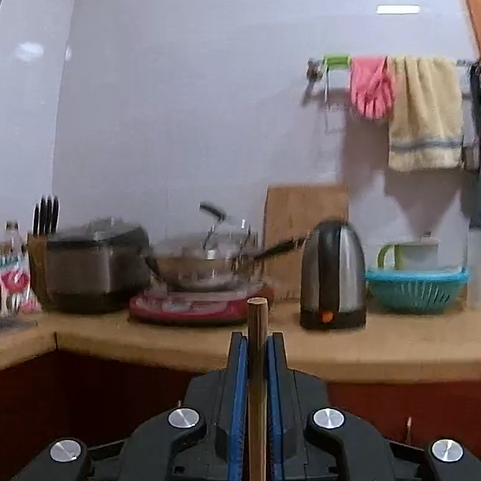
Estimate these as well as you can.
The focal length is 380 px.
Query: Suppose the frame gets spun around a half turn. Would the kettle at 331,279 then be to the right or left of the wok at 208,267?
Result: Left.
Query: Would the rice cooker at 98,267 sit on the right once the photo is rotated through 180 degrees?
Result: Yes.
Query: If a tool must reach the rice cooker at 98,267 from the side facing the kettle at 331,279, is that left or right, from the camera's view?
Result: Right.
